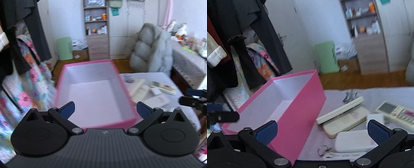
The camera is separated from the cream remote near (346,122) by 12.9 inches.
Measured from the camera, pixel (350,110) is 14.1 inches away.
In this image, the depth of the slim remote near (340,112) is roughly 13.7 inches.
When pixel (297,37) and the larger remote near (402,113) are compared by camera distance, the farther is pixel (297,37).
In this image, the depth of the white block near (354,141) is roughly 10.5 inches.
For pixel (325,66) versus pixel (243,22), closer to the camera is pixel (243,22).
The range from the camera to pixel (288,23) is 82.6 inches.
